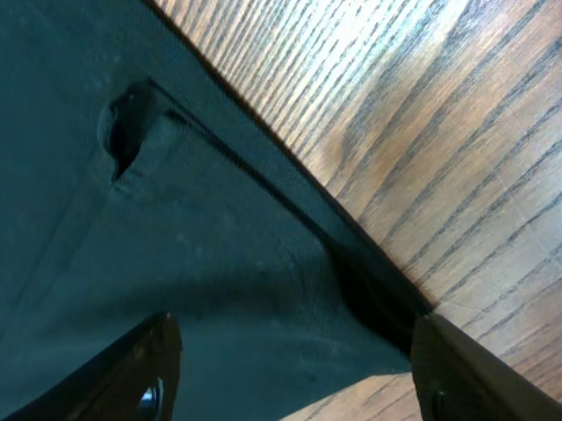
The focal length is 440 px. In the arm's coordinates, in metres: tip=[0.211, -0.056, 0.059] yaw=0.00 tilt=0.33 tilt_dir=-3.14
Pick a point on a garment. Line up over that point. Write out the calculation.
Garment: at (0, 136)
Where the gripper would land: (360, 197)
Gap right in the image ≈ -0.175 m
Gap up in the image ≈ 0.001 m
Image right, in the arm's axes = (cos(yaw), sin(yaw)) = (cos(0.00), sin(0.00)) = (1.000, 0.000)
Image up, in the arm's axes = (-sin(yaw), cos(yaw)) = (0.000, 1.000)
Move = gap right · image right + gap up · image up = -0.175 · (1.000, 0.000) + 0.001 · (0.000, 1.000) = (-0.175, 0.001) m
New position = tip + move = (0.211, -0.056) + (-0.175, 0.001) = (0.036, -0.055) m
Length of the move = √((-0.175)² + 0.001²) = 0.175 m
Lined up to begin with (within 0.02 m)? 0.175 ≥ 0.02, so no
